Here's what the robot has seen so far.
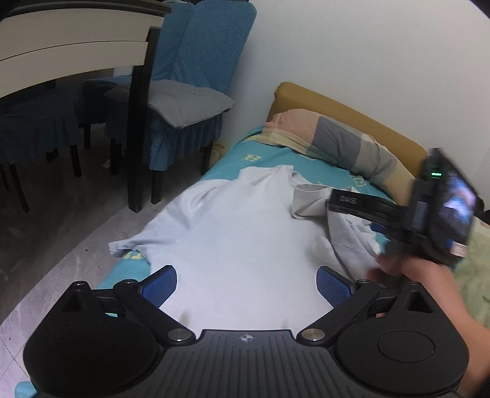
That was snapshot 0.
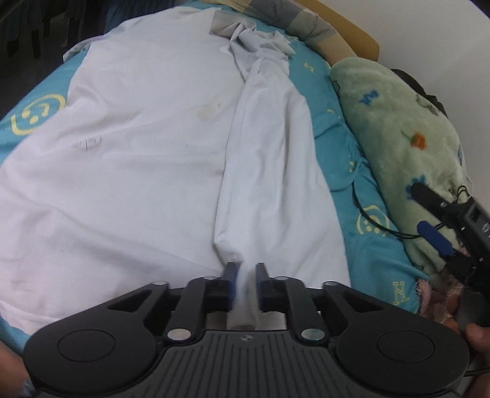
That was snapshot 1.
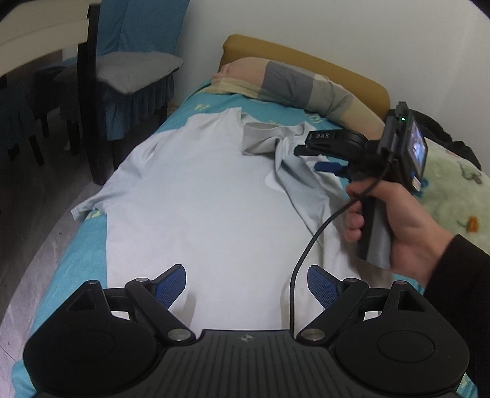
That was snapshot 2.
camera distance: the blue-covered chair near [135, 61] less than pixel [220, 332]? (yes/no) no
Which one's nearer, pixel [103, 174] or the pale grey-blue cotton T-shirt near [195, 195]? The pale grey-blue cotton T-shirt near [195, 195] is closest.
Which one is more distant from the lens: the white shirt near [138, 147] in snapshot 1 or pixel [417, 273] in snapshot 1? pixel [417, 273] in snapshot 1
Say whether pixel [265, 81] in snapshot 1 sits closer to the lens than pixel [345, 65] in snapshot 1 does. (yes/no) yes
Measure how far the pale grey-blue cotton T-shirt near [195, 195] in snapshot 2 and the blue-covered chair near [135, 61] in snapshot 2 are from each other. That's roughly 30.2 in.
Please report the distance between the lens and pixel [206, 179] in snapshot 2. Close to 12.8 in.
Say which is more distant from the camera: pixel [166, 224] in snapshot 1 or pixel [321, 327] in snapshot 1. I'd go with pixel [166, 224] in snapshot 1.
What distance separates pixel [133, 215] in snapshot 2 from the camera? Depth: 9.9 in.
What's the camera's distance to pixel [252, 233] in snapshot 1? Maybe 7.8 in.
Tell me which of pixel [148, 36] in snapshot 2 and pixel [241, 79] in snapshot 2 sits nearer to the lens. Pixel [241, 79] in snapshot 2 is nearer.
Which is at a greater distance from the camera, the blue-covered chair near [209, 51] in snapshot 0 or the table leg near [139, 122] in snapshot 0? It would be the blue-covered chair.
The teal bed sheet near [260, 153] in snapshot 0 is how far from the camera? Roughly 23.6 in.
